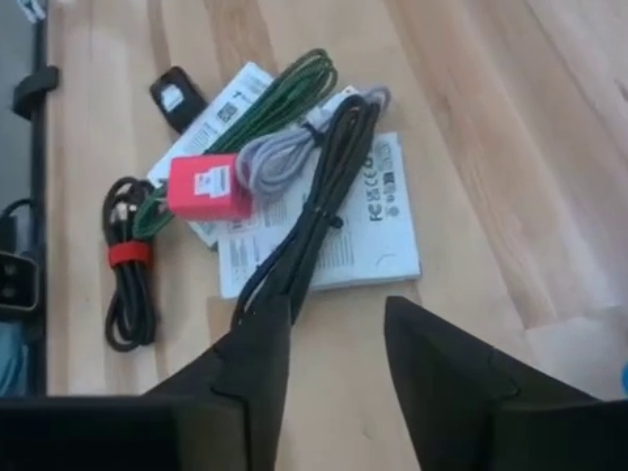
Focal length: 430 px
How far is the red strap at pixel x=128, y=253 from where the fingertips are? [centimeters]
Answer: The red strap at pixel x=128, y=253 is 21.5 centimetres away.
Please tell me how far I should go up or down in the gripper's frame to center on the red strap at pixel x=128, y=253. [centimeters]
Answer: It's 5.4 centimetres down.
